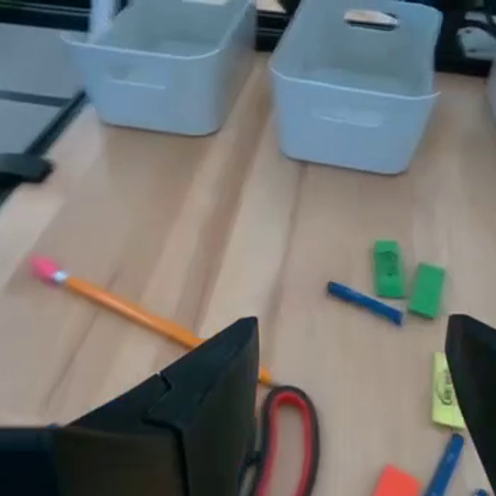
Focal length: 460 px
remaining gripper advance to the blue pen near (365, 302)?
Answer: Approx. 18.3 cm
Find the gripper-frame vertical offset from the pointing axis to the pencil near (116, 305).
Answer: Down by 7.8 cm
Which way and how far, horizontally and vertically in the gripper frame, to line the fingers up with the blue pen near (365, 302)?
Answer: Right by 2.8 cm, then down by 8.2 cm
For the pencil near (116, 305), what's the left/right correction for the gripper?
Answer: Left by 13.6 cm
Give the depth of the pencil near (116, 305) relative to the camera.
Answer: Approx. 29.5 cm
